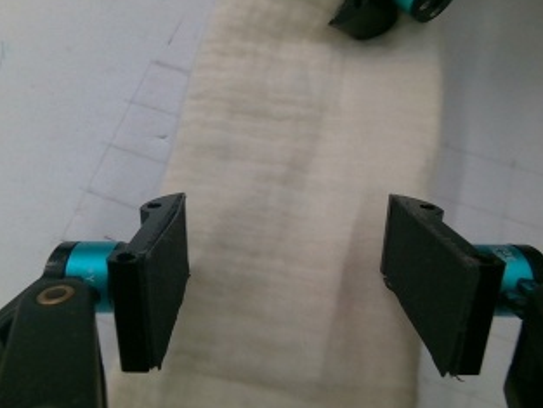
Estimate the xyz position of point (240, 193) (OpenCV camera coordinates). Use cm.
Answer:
(-1.0, -0.3, 11.6)

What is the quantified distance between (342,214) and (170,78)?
8.9 cm

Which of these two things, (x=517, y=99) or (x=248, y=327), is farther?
(x=517, y=99)

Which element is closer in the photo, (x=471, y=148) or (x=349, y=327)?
(x=349, y=327)

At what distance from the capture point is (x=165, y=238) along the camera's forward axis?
78 mm

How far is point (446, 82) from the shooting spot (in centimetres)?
15.1

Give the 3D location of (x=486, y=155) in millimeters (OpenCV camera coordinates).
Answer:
(79, -18, 142)

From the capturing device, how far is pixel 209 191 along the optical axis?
0.12m

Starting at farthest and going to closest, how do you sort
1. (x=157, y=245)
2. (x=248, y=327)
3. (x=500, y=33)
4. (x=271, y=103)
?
(x=500, y=33) → (x=271, y=103) → (x=248, y=327) → (x=157, y=245)

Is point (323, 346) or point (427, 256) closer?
point (427, 256)

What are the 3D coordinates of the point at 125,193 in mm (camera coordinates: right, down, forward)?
(-54, -4, 135)

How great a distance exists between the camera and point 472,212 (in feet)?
0.44

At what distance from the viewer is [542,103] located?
0.15 meters

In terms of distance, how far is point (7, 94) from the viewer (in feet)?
0.48

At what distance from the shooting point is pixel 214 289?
0.343 feet

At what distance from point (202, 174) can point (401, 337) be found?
0.08 meters

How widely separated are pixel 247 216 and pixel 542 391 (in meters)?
0.08

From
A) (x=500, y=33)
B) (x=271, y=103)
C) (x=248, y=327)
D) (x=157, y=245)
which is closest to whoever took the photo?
(x=157, y=245)

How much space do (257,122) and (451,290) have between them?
0.264 feet

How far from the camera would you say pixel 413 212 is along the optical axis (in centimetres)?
8.9

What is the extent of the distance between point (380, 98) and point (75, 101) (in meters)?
0.12

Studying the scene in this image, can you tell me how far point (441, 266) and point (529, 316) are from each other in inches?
0.64

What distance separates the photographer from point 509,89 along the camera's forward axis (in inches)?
5.91
